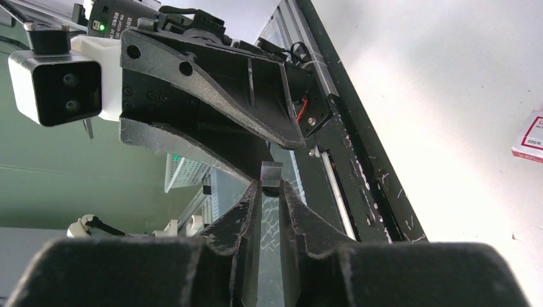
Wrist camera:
depth from camera for the spot at pixel x=114, y=67
I need it in millimetres. A rough figure will do.
=> 183
Estimate the distance between the camera and the spot at pixel x=473, y=86. I need it in millimetres. A rough figure will do.
=> 277
What's the depth of the spot at pixel x=386, y=118 in this frame (millimetres)? A rough figure will do.
=> 359
Next, the distance between the spot at pixel x=114, y=67 and the spot at pixel x=421, y=85. I need it in millimetres. A rough figure will do.
=> 317
Does the spot at pixel x=421, y=85 lie farther from the camera than the spot at pixel x=275, y=156?
=> Nope
Am I right that the spot at pixel x=404, y=216 is closer to the camera than the spot at pixel x=101, y=136, or not?
=> Yep
